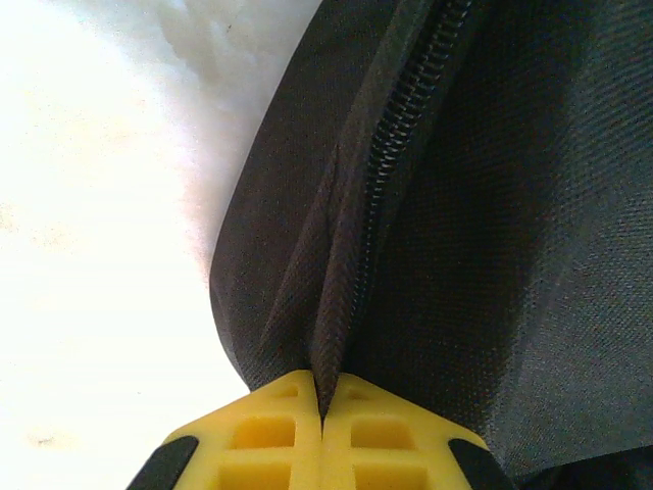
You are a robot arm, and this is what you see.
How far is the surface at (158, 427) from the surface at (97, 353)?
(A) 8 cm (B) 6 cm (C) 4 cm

B

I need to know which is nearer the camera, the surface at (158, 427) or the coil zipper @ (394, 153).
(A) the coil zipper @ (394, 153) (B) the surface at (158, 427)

A

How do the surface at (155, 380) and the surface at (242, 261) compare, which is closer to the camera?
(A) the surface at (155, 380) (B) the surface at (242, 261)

B

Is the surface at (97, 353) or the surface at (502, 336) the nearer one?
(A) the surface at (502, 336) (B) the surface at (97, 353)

A

